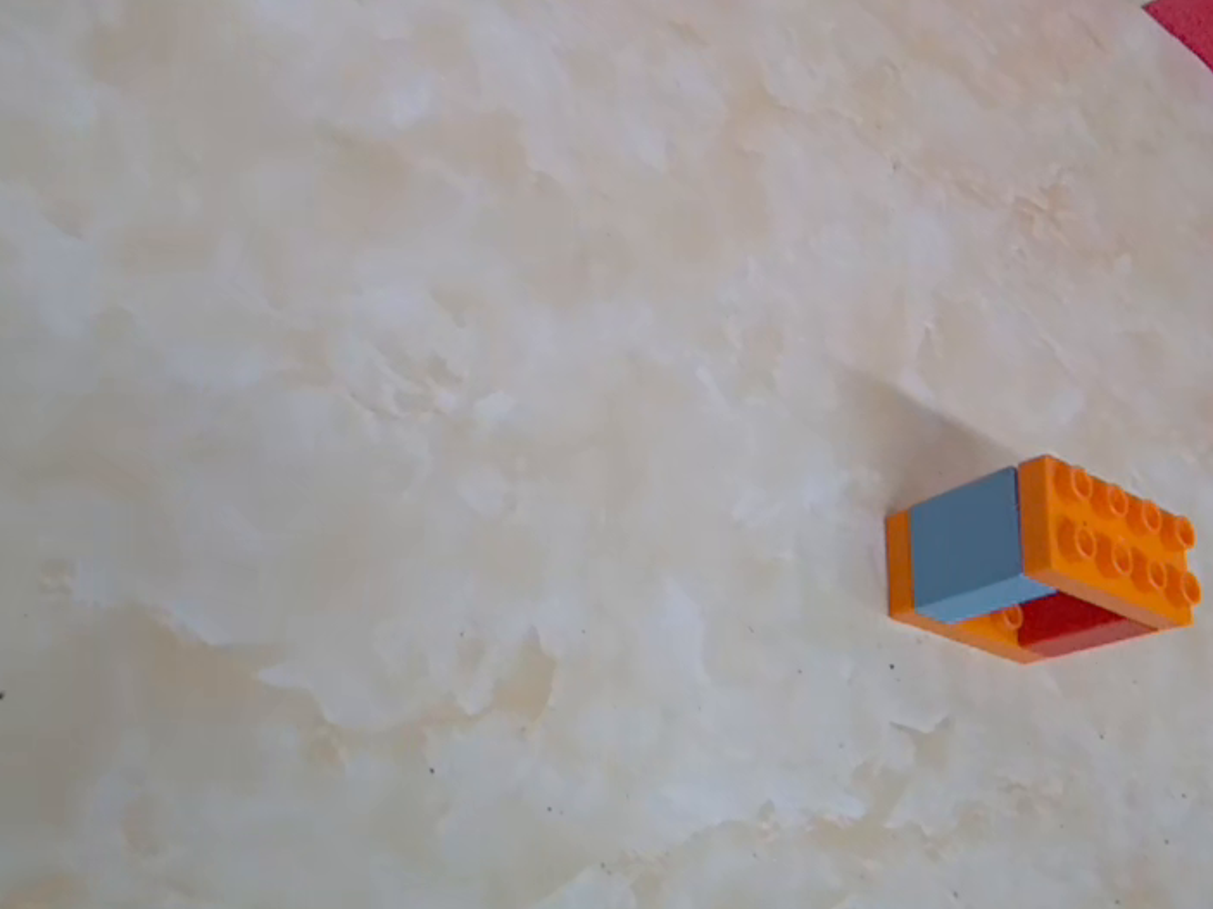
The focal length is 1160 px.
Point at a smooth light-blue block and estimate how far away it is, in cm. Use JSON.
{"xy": [963, 528], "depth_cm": 33.7}
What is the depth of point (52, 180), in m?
0.249
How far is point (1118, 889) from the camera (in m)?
0.374
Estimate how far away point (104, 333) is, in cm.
24.5
